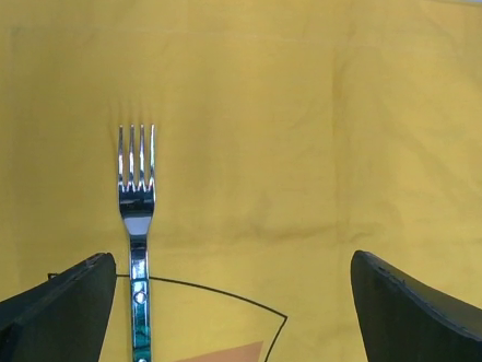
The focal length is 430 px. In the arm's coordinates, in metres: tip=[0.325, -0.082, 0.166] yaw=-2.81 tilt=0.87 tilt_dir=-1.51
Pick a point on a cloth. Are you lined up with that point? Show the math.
Cloth: at (336, 120)
Going straight down, the gripper lands at: (170, 228)
Gap right in the picture ≈ 0.123 m
Gap up in the picture ≈ 0.076 m
Picture right, in the arm's axes = (cos(yaw), sin(yaw)) = (cos(-2.81), sin(-2.81)) = (-0.946, -0.326)
Picture up, in the arm's axes = (-sin(yaw), cos(yaw)) = (0.326, -0.946)
Move = gap right * picture right + gap up * picture up = 0.123 * (-0.946, -0.326) + 0.076 * (0.326, -0.946) = (-0.092, -0.112) m
New position = tip + move = (0.325, -0.082) + (-0.092, -0.112) = (0.233, -0.194) m
Length of the move = sqrt((-0.092)^2 + (-0.112)^2) = 0.145 m
Lined up (within 0.02 m)? 0.145 >= 0.02, so no
